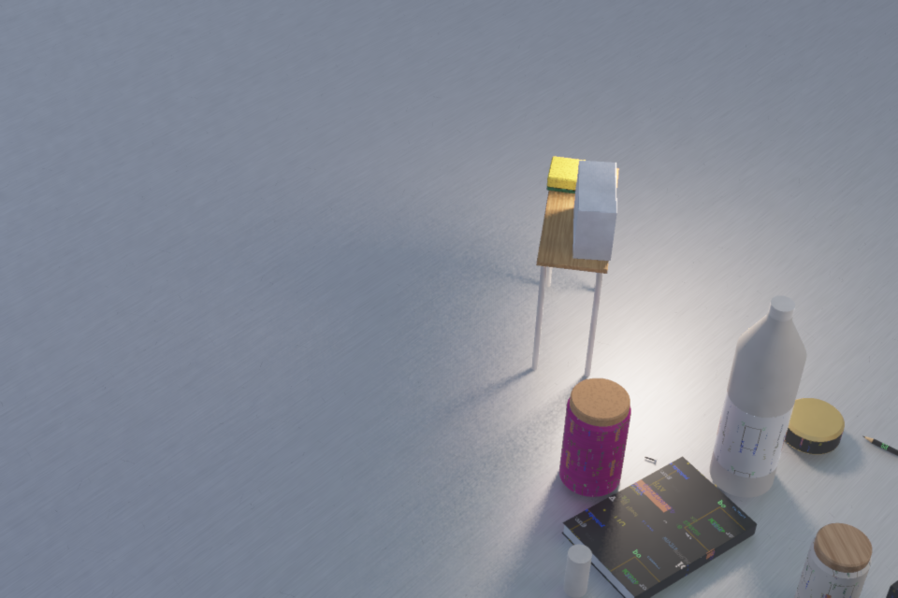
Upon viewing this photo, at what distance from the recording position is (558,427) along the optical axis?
77.28 inches

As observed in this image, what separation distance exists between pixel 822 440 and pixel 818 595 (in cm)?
31.0

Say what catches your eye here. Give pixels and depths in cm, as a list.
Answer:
- can (815, 426): 192.9 cm
- cylinder (577, 571): 170.5 cm

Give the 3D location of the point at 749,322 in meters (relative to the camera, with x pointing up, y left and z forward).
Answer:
(-0.037, -0.466, 2.143)

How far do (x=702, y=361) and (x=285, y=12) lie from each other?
1.241 meters

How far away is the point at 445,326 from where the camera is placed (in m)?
2.118

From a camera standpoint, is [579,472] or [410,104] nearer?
[579,472]

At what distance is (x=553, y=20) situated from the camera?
283.5cm

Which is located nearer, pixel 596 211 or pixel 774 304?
pixel 774 304

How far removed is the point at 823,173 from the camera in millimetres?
2450

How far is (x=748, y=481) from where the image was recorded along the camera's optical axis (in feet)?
6.074

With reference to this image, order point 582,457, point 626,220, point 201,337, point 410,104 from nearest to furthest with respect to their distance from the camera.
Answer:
point 582,457
point 201,337
point 626,220
point 410,104

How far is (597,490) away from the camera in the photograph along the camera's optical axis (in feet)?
6.070

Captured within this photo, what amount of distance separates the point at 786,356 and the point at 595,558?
0.352 metres

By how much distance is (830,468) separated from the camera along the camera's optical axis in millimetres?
1917

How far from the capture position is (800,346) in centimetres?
173.0

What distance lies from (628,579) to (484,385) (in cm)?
40.4

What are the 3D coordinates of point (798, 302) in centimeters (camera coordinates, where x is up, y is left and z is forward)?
(-0.5, -55.1, 218.3)
